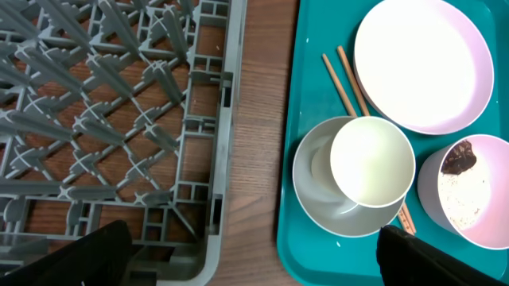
the dish rack @ (57, 43) from fingertips, gripper axes = Left 21 centimeters; up 5 centimeters; forward 23 centimeters.
